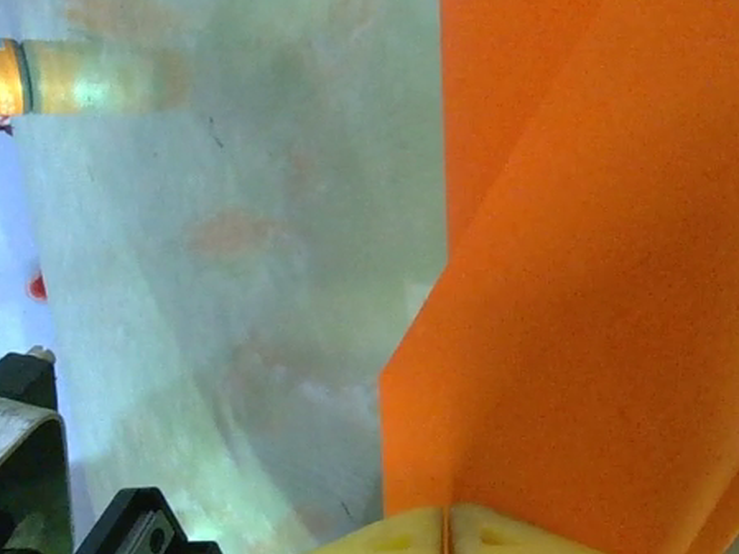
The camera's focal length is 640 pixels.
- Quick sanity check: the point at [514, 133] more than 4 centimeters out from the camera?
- Yes
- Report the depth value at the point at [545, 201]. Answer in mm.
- 78 millimeters
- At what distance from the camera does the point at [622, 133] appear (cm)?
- 7 centimeters
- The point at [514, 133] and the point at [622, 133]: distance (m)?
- 0.02 meters
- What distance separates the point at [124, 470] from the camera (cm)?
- 44 centimeters
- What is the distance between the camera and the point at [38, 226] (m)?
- 0.59 meters
